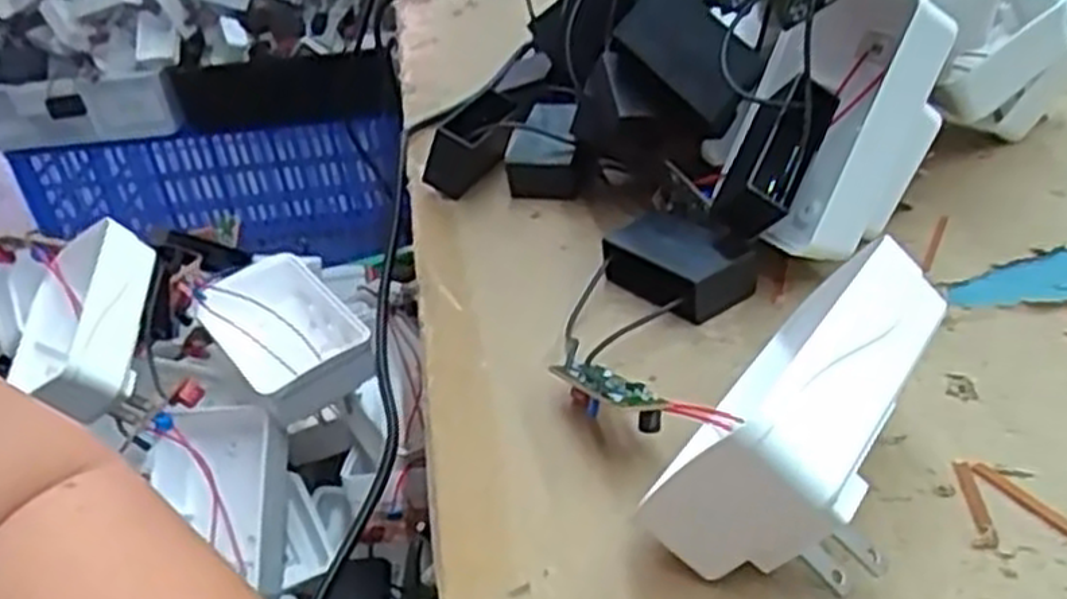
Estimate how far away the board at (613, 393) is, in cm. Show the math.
Opposite edges: (549, 370), (666, 406)
Actual size ≈ 3.5 cm
Size in pixels = √((666 − 549)² + (406 − 370)²) = 122 px
Focal length ≈ 990 px
Depth = focal length × actual size ÷ size in pixels = 990 × 3.5 ÷ 122 = 28.4 cm
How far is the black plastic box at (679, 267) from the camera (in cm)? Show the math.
Opposite edges: (610, 232), (748, 296)
Actual size ≈ 5.3 cm
Size in pixels = √((748 − 610)² + (296 − 232)²) = 152 px
Depth = focal length × actual size ÷ size in pixels = 990 × 5.3 ÷ 152 = 34.5 cm
